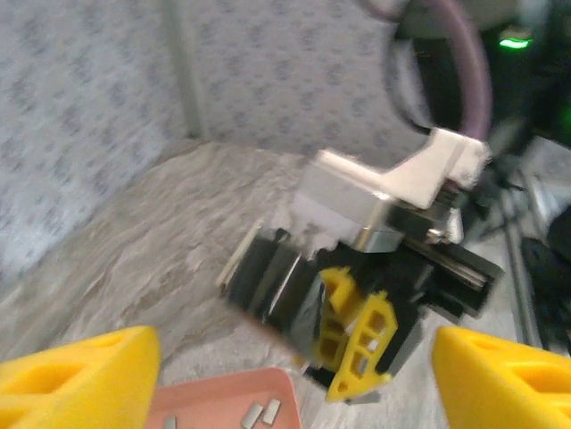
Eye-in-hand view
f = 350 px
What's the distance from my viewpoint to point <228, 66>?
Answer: 79.6 centimetres.
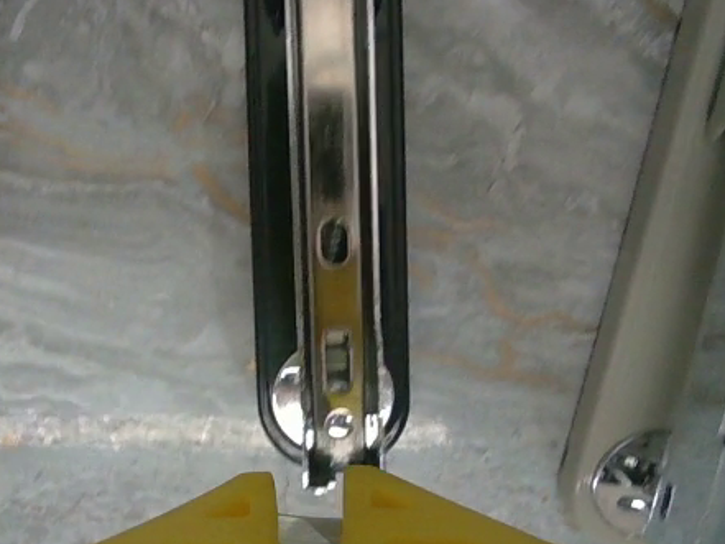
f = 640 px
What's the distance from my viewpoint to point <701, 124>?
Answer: 14.2 centimetres.
